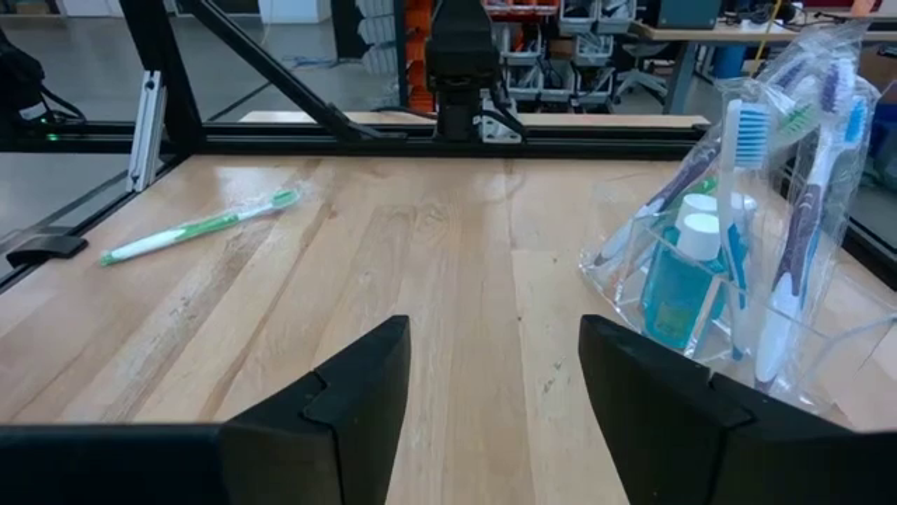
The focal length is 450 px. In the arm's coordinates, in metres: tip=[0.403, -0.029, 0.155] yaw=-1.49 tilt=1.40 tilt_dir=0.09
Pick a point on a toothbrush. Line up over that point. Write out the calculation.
Toothbrush: pixel (170, 237)
Where the gripper would land: below the picture
Gap right in the picture: about -0.278 m
Gap up in the picture: about 0.288 m
Picture right, in the arm's axes = (cos(yaw), sin(yaw)) = (cos(-1.49), sin(-1.49)) = (0.081, -0.997)
Picture up, in the arm's axes = (-sin(yaw), cos(yaw)) = (0.997, 0.081)
Move = gap right * picture right + gap up * picture up = -0.278 * (0.081, -0.997) + 0.288 * (0.997, 0.081) = (0.265, 0.300) m
New position = tip + move = (0.403, -0.029) + (0.265, 0.300) = (0.668, 0.271) m
Distance to move = sqrt(0.265^2 + 0.300^2) = 0.400 m
Lined up already (within 0.02 m)? 0.400 >= 0.02, so no
